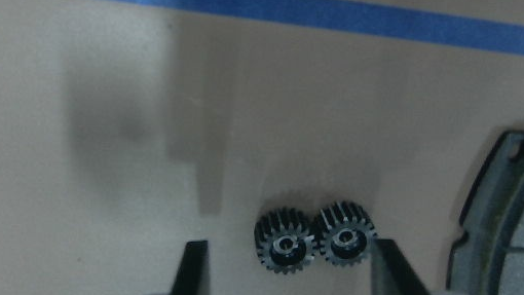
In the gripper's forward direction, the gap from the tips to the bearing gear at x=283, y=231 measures 0.008 meters.
